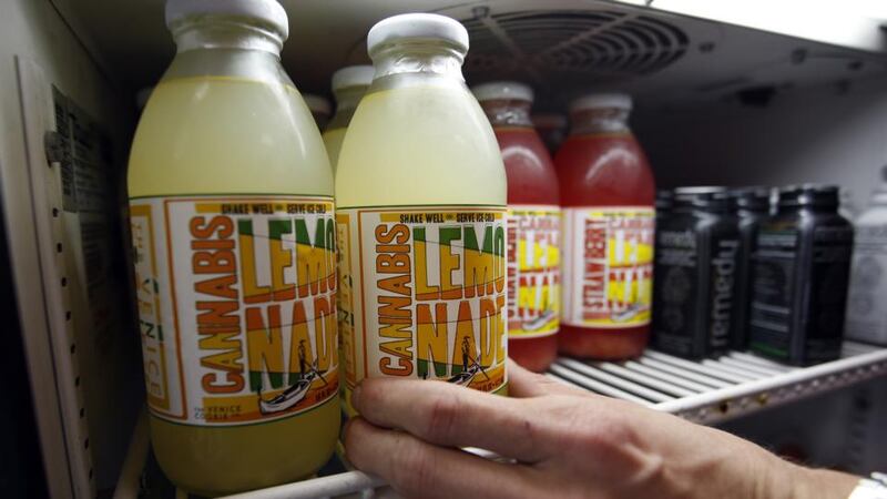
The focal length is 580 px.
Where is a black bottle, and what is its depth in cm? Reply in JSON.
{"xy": [801, 278], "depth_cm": 38.9}
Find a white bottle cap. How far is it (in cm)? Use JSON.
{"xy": [418, 30], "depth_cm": 24.2}
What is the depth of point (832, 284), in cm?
38.9
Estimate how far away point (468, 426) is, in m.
0.227
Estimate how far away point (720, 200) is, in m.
0.403
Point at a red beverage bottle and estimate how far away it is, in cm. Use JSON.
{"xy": [528, 226], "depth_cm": 35.3}
